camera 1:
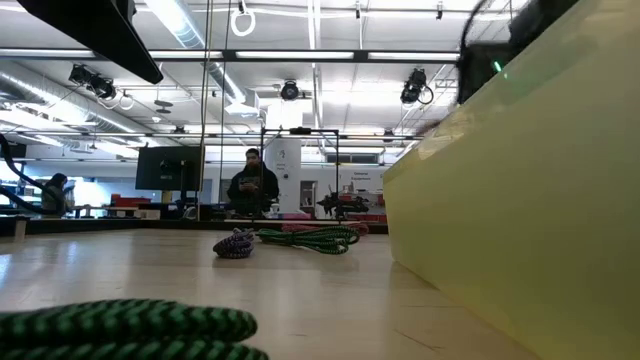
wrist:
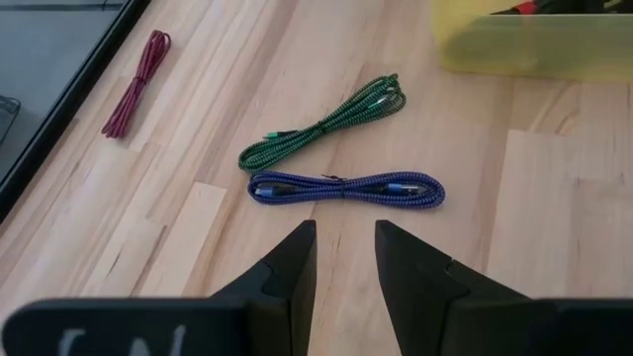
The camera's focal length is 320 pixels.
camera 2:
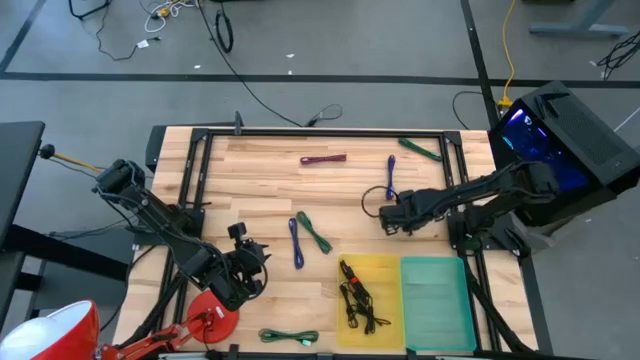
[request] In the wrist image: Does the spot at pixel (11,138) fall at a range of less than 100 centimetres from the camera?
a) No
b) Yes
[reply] a)
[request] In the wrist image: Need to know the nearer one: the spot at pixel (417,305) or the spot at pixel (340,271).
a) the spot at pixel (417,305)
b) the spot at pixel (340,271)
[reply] a)
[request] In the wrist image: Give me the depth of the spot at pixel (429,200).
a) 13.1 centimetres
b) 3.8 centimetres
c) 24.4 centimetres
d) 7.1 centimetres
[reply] c)
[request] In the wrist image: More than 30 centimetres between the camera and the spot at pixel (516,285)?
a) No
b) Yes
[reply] a)
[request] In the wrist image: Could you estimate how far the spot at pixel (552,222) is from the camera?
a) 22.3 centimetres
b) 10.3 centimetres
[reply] a)
